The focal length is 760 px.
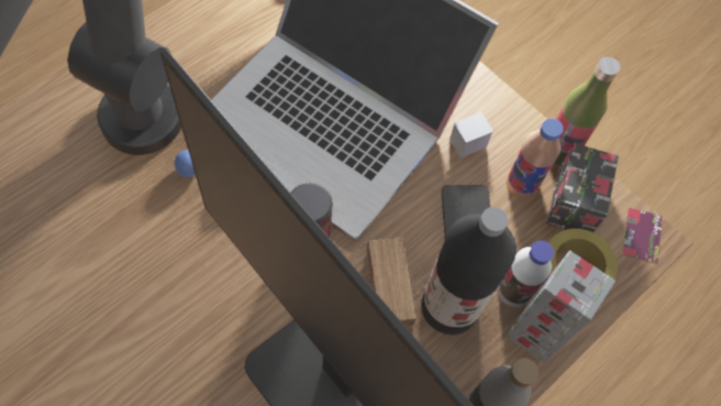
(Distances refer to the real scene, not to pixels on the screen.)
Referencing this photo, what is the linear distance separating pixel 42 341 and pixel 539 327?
2.323 feet

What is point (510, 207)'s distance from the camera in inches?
48.50

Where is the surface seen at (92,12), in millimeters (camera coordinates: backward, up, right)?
(-1003, 253, -355)

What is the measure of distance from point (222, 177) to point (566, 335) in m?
0.50

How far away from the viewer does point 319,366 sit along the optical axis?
3.571 ft

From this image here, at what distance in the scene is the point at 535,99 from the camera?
207.4 cm

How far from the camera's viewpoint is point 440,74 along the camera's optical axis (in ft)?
4.00

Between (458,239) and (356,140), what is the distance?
38.7cm

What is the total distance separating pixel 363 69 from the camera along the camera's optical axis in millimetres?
1285

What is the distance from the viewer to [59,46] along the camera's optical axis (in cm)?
206.6

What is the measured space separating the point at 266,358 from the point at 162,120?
1.396ft

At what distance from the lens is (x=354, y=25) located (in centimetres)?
126.1

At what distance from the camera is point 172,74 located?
2.469ft

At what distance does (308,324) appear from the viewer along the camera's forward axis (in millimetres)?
928

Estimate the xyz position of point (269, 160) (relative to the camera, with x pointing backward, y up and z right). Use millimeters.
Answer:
(-1232, 69, -147)

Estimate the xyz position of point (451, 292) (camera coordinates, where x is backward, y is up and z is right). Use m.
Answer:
(-0.991, -0.115, 0.117)
